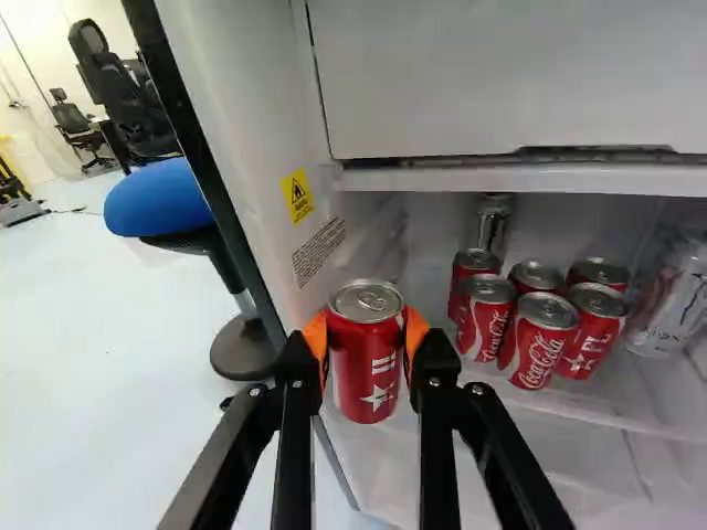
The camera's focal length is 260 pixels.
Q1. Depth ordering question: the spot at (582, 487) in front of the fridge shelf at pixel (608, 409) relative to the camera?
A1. No

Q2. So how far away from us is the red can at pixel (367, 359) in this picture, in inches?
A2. ~6.1 inches

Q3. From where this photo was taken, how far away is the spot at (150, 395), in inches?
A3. ~30.3 inches

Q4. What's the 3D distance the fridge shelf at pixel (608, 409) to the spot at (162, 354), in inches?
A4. ~45.0 inches

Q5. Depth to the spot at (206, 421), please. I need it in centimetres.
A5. ~68.7 centimetres

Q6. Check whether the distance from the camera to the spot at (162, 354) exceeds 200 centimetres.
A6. No

